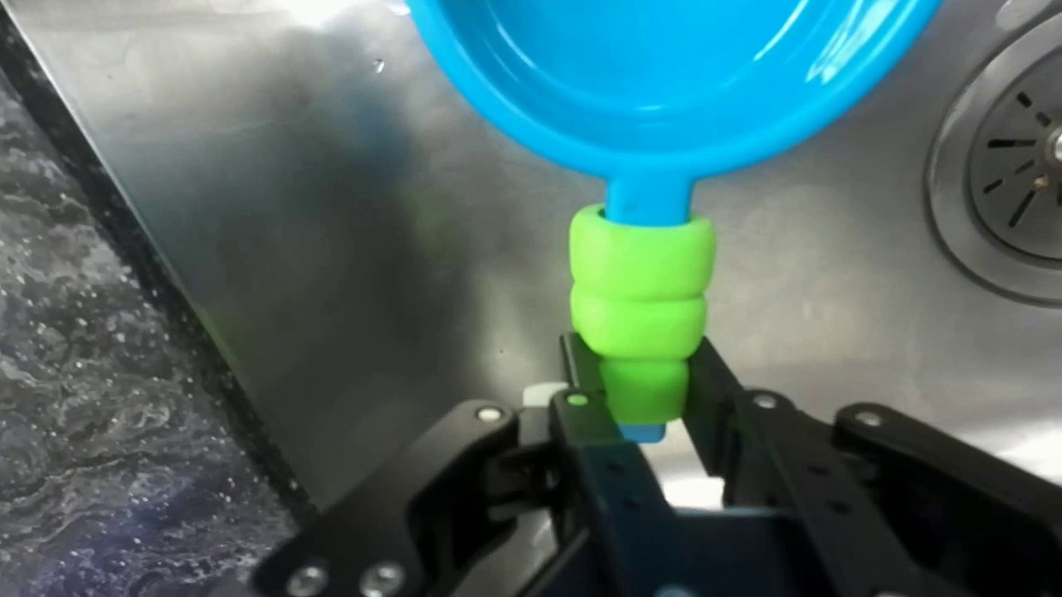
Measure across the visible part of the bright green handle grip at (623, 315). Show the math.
Real span ≈ 3.4 cm
Edge pixels: (572, 310), (705, 325)
Span in pixels = √((705 − 572)² + (325 − 310)²) = 134 px
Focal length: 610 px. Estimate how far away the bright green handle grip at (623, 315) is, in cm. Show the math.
Distance = focal length × real span ÷ span in pixels = 610 × 3.4 ÷ 134 = 15.5 cm
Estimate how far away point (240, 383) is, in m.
0.174
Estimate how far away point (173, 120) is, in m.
0.179
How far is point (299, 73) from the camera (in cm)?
22.8
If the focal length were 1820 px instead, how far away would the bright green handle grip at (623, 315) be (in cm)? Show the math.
Distance = focal length × real span ÷ span in pixels = 1820 × 3.4 ÷ 134 = 46.2 cm
